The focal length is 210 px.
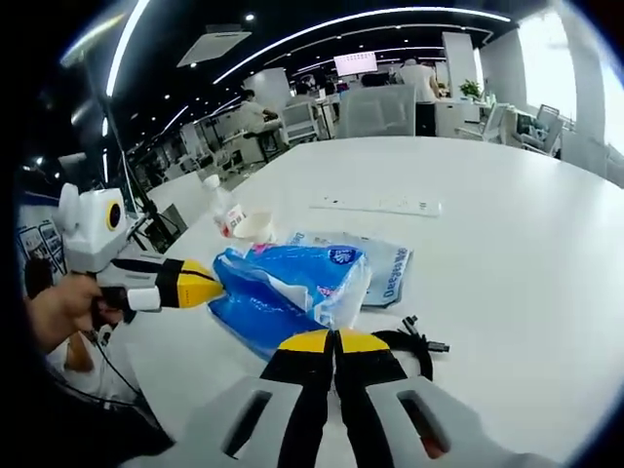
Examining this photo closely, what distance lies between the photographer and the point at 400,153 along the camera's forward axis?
2.148ft

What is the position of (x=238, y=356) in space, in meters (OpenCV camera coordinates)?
(-0.130, 0.170, 0.241)

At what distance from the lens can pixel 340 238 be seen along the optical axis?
354mm

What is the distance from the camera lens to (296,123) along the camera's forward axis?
2594mm

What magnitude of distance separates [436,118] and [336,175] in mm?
2458

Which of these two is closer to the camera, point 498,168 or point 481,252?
point 481,252

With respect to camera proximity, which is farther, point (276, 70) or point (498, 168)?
point (276, 70)

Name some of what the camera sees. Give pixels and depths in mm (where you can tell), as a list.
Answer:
- flat white-and-blue packet (384, 261): 300 mm
- paper cup (255, 225): 353 mm
- puffy blue plastic bag (284, 284): 145 mm
- white power strip (375, 206): 437 mm
- black cable (414, 342)
- water bottle (219, 210)

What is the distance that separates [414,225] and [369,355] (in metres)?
0.32

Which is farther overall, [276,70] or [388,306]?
[276,70]

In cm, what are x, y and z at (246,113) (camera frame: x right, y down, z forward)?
(-143.9, -216.8, 291.6)

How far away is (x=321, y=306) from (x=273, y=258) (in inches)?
2.67

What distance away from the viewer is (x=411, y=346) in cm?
20.0

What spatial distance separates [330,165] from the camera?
2.298ft

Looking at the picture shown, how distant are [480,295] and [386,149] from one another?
25.34 inches

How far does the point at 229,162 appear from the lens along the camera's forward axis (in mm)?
4022

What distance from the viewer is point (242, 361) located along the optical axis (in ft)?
0.77

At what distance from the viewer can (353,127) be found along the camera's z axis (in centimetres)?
101.6
